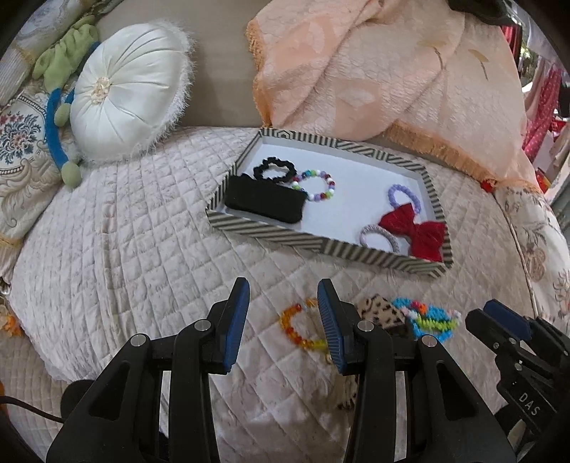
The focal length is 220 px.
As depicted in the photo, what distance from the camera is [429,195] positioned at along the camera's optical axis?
0.320 m

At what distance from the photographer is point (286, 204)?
0.283 meters

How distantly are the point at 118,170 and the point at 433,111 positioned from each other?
2.288 ft

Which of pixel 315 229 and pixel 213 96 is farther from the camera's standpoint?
pixel 213 96

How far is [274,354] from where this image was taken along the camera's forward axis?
192 millimetres

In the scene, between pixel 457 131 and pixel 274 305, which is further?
pixel 457 131

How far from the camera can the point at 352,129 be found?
0.414m

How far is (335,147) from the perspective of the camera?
0.382 meters

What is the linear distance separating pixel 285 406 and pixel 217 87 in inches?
24.00

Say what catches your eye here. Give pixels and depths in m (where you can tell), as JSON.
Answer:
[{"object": "blue flower-bead bracelet", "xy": [429, 319]}, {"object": "green-and-blue plush toy", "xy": [61, 118]}, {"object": "black scrunchie", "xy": [274, 170], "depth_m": 0.359}, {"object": "striped tray", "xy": [271, 236], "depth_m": 0.263}, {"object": "orange bead bracelet", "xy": [296, 326]}, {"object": "multicolour bead bracelet", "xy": [315, 185]}]

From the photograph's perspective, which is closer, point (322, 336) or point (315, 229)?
point (322, 336)

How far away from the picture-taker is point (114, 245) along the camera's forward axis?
0.259 m

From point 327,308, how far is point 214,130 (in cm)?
52.1

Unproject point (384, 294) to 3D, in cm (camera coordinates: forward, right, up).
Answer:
(23.6, 12.3, -7.2)

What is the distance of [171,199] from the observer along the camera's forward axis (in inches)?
12.59

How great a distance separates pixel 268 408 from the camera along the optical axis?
0.158 m

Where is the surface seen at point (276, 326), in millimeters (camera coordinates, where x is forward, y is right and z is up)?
(211, -5, -94)

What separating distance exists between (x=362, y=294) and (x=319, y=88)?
0.408 meters
